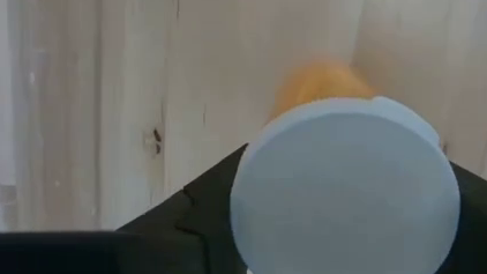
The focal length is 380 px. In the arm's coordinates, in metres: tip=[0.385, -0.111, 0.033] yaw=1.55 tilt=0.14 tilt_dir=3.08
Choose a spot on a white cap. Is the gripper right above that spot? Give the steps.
White cap: at (345, 200)
Where the gripper would land: (329, 156)
Gap right in the image ≈ -0.001 m
Gap up in the image ≈ 0.006 m, after correcting for the viewing angle (in raw pixels, the point is below the landing spot)
Image right, in the arm's axes = (cos(yaw), sin(yaw)) = (cos(1.55), sin(1.55)) = (0.021, 1.000)
Image up, in the arm's axes = (-sin(yaw), cos(yaw)) = (-1.000, 0.021)
Move = gap right × image right + gap up × image up = -0.001 × (0.021, 1.000) + 0.006 × (-1.000, 0.021) = (-0.006, -0.001) m
Target = tip + move = (0.385, -0.111) + (-0.006, -0.001) = (0.379, -0.112) m
Distance to move = √((-0.006)² + (-0.001)²) = 0.006 m
Lined up (within 0.02 m)? 0.006 < 0.02, so yes
